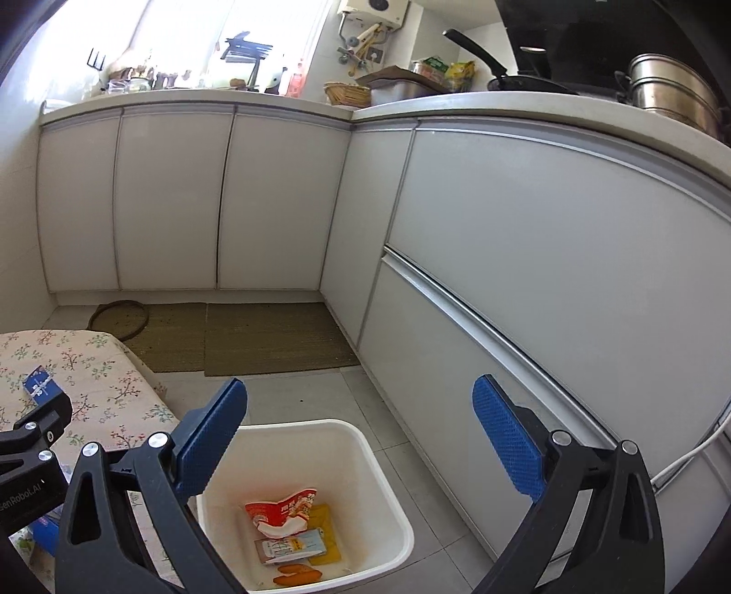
As for the point at (148, 363) and the point at (202, 501), the farther away is the point at (148, 363).
The Euclidean distance from the point at (279, 376) to the point at (202, 501) measures 57.7 centimeters.
Checking the point at (279, 376) against the point at (461, 204), the farther from the camera turns out to be the point at (279, 376).
A straight line from the point at (511, 358) to the point at (461, 204) would be 27.6 centimeters long.
The z-distance from the camera to the point at (482, 320) is 42.3 centimeters.
The point at (266, 504) sits 36.1 centimeters from the camera.
The depth of the point at (511, 358) is 37.1 centimeters.
